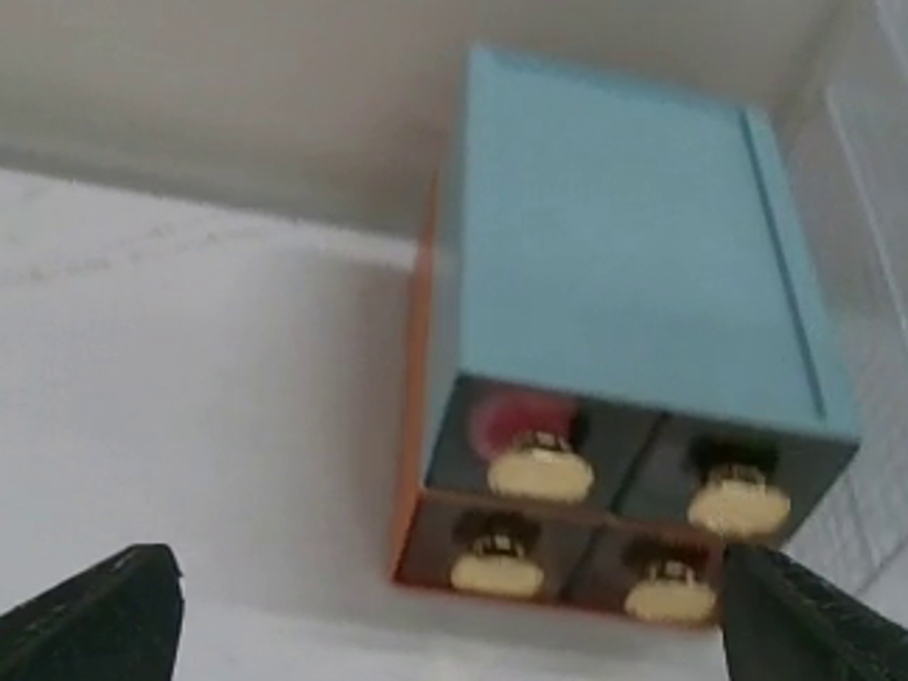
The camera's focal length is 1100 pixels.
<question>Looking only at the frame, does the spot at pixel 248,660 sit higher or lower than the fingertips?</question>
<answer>Lower.</answer>
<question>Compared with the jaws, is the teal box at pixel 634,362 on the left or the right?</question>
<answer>Right.</answer>
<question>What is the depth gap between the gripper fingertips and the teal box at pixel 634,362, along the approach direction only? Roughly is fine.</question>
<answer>21 cm.</answer>
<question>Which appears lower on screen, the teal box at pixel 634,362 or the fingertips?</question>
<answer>The fingertips.</answer>
